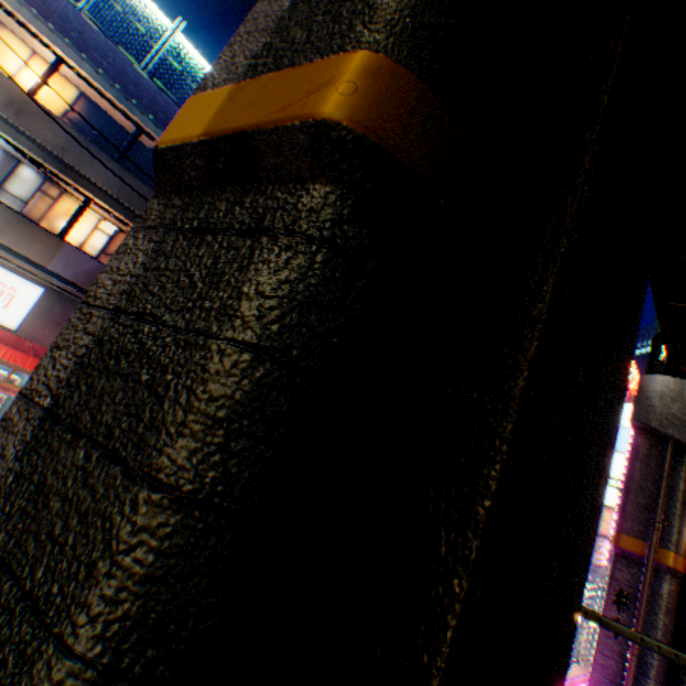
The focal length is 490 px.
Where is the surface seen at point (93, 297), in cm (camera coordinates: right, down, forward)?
(-103, -21, 214)

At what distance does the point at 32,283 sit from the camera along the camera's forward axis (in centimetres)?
1528

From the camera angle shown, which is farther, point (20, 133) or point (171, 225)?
point (20, 133)

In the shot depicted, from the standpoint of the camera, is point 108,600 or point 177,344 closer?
point 108,600

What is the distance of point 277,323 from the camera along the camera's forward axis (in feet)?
4.79

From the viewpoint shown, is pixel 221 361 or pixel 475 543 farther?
pixel 475 543

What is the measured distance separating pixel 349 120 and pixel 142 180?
60.6 ft

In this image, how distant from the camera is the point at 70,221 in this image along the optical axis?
16352mm

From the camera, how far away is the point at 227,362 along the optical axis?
144 cm

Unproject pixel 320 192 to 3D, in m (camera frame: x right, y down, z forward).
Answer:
(-0.07, -0.50, 1.58)

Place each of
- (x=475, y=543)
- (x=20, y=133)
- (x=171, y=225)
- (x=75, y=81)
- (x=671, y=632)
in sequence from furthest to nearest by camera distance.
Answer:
(x=75, y=81) → (x=20, y=133) → (x=671, y=632) → (x=171, y=225) → (x=475, y=543)

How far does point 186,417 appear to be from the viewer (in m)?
1.43

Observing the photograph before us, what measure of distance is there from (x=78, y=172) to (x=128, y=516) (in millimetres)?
16819

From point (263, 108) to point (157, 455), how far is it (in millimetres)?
1270

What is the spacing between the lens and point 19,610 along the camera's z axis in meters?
1.45

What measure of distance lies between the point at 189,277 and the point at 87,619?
100 cm

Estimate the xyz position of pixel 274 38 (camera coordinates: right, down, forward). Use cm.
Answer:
(-31, -138, 210)

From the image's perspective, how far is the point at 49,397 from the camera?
1928 mm

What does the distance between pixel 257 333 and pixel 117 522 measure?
594 millimetres

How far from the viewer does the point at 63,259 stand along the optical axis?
15.5 meters

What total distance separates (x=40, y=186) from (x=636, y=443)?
19034mm

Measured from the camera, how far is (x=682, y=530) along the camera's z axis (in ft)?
38.1

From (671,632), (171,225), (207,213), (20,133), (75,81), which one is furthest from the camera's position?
(75,81)
